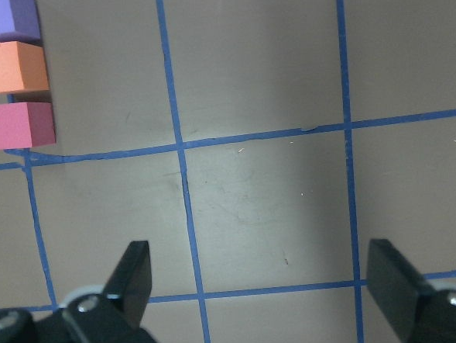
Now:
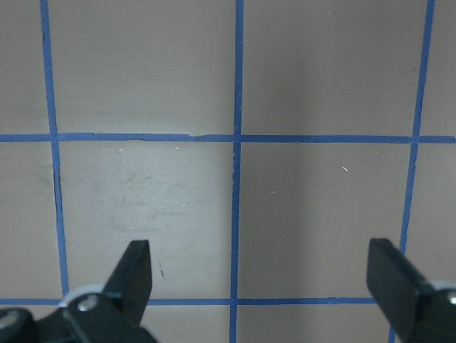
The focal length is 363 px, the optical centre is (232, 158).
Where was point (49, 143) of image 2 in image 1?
[175, 152]
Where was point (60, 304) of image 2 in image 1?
[195, 298]
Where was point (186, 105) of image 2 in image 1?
[296, 102]
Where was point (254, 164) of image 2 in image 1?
[366, 149]
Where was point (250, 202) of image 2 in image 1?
[365, 186]
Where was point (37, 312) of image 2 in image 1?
[176, 307]
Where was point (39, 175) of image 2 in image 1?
[169, 182]
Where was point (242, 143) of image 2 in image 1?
[353, 130]
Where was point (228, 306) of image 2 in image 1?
[352, 288]
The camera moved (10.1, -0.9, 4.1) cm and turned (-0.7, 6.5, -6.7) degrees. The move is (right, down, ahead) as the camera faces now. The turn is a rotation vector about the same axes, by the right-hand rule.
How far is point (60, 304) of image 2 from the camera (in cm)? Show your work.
Same point in image 1: (195, 298)
Lens distortion: small
Corrected for the turn = (195, 298) rotated by (0.7, -6.5, 6.7) degrees = (137, 288)
Parallax in x = 137 - 60 = 77 px
Pixels from centre = 137 - 232 = -95 px
Depth = (focal length * move right - pixels from centre * move ahead) / parallax = (363 * 10.1 - (-95) * 4.1) / 77 = (3666.3 - (-389.5)) / 77 = 4055.8 / 77 = 52.7 cm
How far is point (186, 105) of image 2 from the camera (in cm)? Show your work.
Same point in image 1: (296, 102)
Lens distortion: small
Corrected for the turn = (296, 102) rotated by (0.7, -6.5, 6.7) degrees = (261, 104)
Parallax in x = 261 - 186 = 75 px
Pixels from centre = 261 - 232 = 29 px
Depth = (focal length * move right - pixels from centre * move ahead) / parallax = (363 * 10.1 - 29 * 4.1) / 75 = (3666.3 - 118.9) / 75 = 3547.4 / 75 = 47.3 cm
